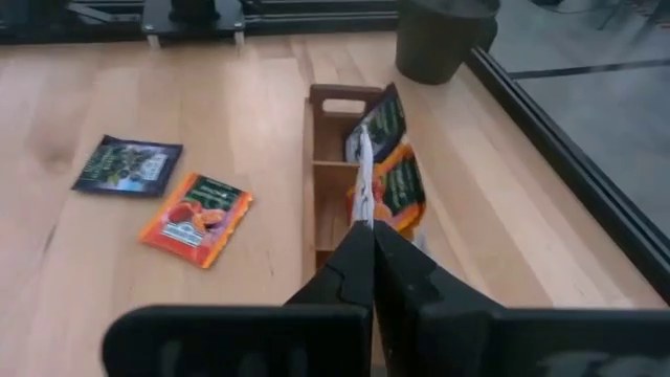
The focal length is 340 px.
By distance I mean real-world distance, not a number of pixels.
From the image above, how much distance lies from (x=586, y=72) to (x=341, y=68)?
2279mm

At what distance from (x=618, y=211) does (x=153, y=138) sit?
45.8 centimetres

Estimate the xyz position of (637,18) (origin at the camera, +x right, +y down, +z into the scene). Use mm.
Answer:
(2345, -1301, 2618)

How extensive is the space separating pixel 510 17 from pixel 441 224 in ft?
8.88

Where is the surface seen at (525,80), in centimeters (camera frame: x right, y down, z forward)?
(109.1, -60.8, 193.2)

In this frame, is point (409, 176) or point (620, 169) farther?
point (620, 169)

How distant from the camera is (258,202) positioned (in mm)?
306

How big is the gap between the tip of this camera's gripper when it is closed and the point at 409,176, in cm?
14.4

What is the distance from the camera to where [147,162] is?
0.31 metres

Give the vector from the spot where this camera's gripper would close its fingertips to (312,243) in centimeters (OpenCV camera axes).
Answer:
(-2.5, 2.0, 12.4)

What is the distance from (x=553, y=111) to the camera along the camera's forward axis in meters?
1.77

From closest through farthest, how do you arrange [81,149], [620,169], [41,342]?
[41,342] → [81,149] → [620,169]

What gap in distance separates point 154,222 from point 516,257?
312 mm

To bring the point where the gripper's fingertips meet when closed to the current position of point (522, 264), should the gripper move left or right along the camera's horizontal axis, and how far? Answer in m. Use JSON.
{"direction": "right", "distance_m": 0.155}

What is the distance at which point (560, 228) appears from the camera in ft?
1.07

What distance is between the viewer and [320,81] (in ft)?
1.40

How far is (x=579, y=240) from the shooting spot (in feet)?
1.05

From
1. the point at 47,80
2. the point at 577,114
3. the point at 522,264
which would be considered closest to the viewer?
the point at 522,264

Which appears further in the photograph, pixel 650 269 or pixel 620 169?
pixel 620 169

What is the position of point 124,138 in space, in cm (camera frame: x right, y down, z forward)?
(-20.8, -4.8, 33.6)

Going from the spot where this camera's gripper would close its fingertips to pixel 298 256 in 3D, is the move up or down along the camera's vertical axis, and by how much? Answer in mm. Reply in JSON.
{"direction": "down", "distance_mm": 38}

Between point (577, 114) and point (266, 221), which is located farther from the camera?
point (577, 114)

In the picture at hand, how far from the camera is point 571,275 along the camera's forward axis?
29.4cm

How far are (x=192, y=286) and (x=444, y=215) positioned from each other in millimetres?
225

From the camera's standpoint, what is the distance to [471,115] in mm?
418

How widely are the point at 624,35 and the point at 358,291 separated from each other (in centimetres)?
334.4

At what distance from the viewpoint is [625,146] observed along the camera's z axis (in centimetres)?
165.8
